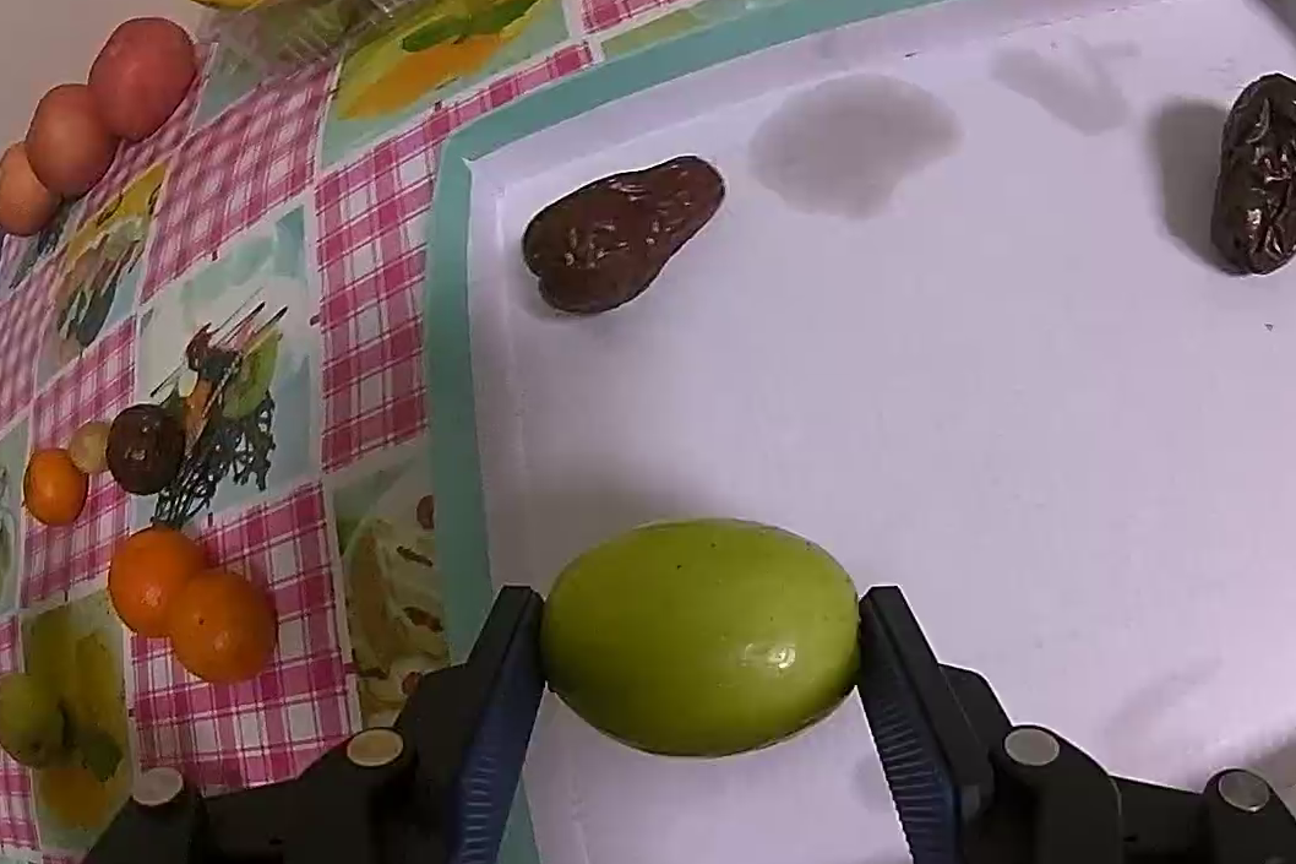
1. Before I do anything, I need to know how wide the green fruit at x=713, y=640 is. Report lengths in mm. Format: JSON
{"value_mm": 47}
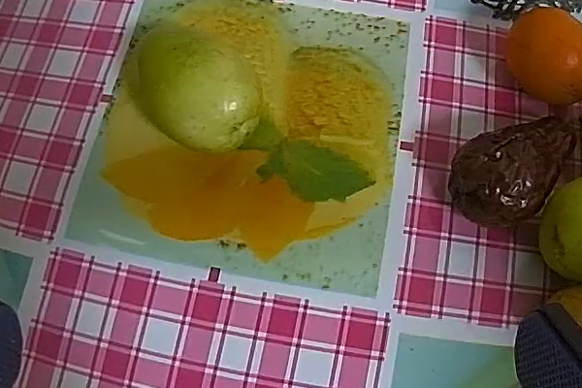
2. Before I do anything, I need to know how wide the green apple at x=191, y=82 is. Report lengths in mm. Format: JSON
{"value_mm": 37}
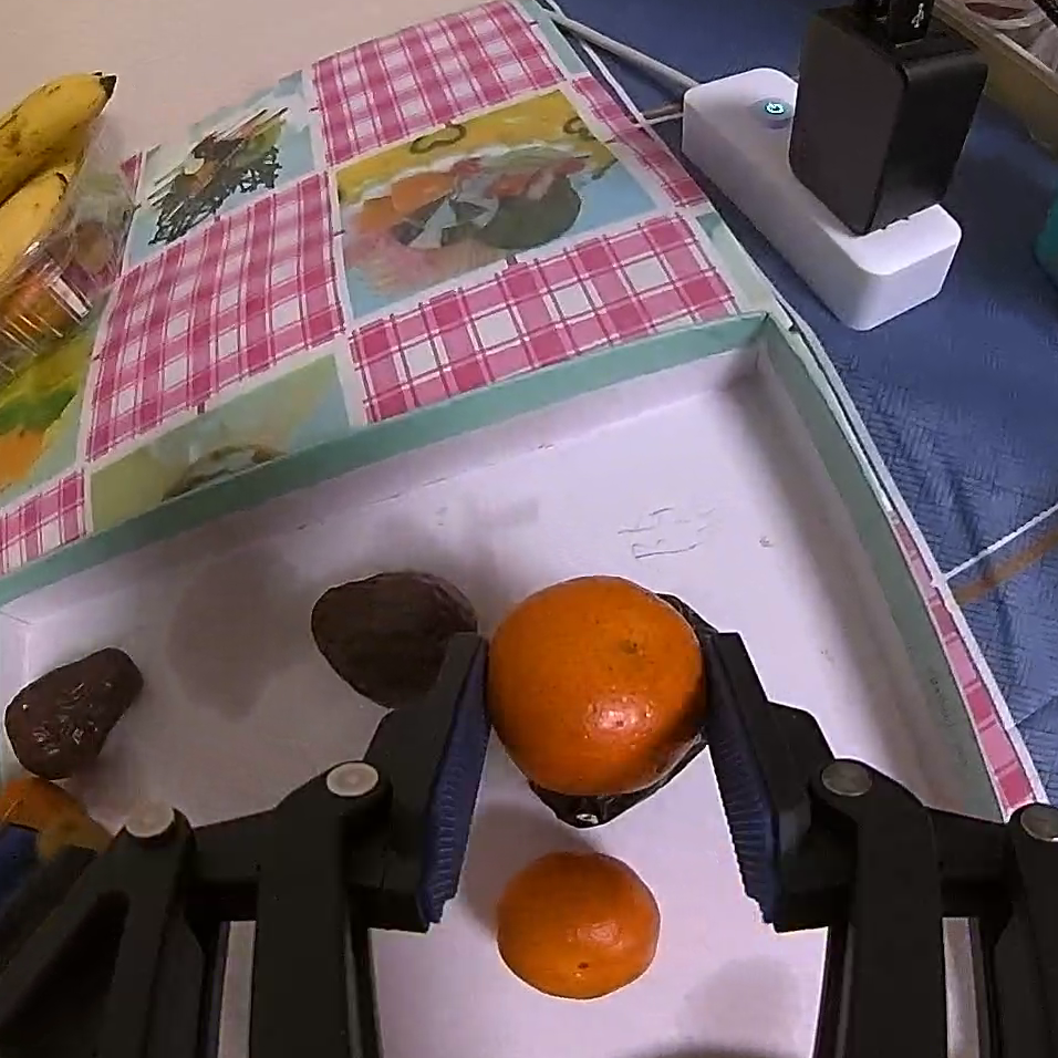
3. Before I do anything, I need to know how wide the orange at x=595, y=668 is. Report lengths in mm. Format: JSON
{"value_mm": 34}
